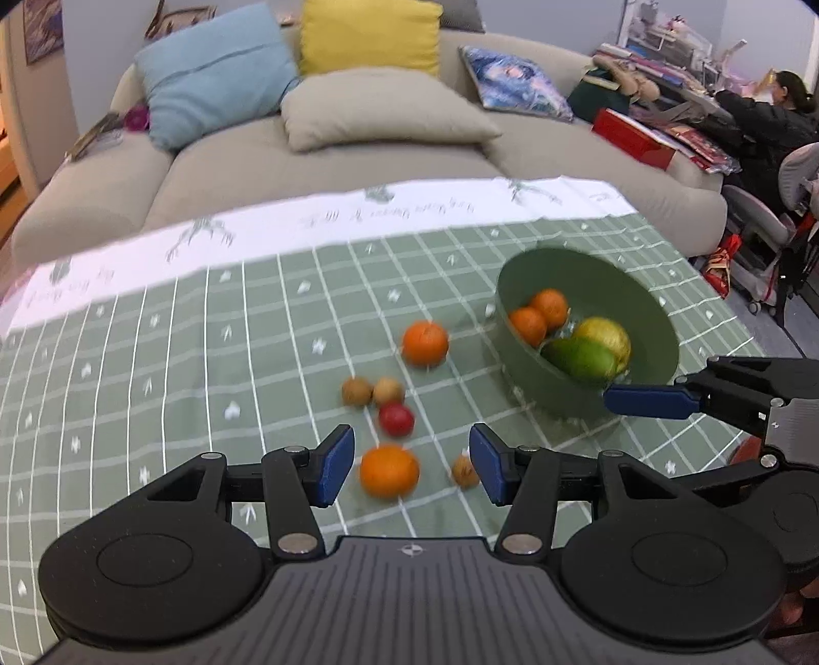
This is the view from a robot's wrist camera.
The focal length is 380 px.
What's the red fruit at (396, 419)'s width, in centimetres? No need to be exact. about 3 centimetres
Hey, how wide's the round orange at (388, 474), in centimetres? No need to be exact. about 4 centimetres
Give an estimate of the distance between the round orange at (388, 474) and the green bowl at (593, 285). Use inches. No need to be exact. about 12 inches
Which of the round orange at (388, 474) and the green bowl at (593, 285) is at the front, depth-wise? the round orange
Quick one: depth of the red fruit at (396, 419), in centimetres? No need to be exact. about 31 centimetres
